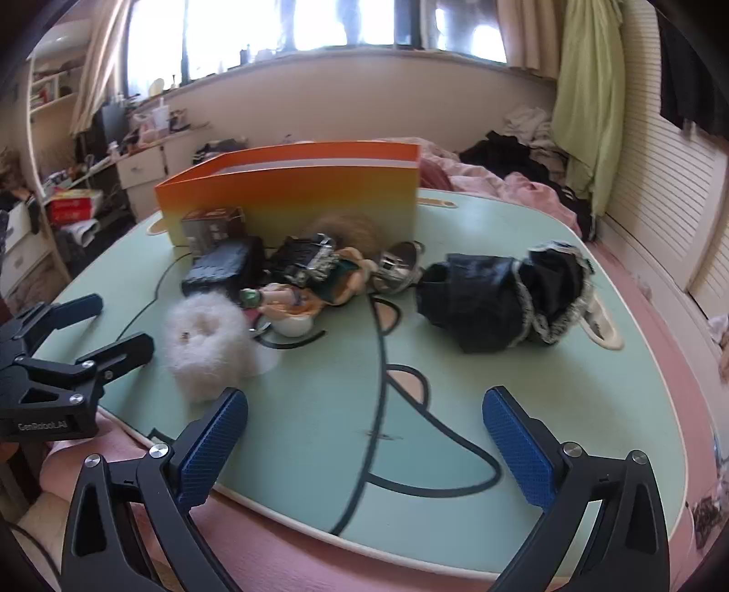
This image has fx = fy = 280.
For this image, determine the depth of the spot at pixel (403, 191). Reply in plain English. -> The range from the camera to the spot at pixel (403, 191) is 7.0 inches.
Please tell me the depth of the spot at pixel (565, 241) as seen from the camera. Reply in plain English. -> In this image, the depth of the spot at pixel (565, 241) is roughly 9.0 inches.
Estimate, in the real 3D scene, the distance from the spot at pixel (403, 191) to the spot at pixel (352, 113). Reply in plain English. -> From the spot at pixel (403, 191) to the spot at pixel (352, 113) it is 50.3 inches.
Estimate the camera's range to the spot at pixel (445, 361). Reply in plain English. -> Looking through the camera, the spot at pixel (445, 361) is about 5.4 inches away.
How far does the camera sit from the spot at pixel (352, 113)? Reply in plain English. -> The spot at pixel (352, 113) sits 43.9 inches from the camera.
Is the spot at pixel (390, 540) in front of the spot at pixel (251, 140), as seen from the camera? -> Yes
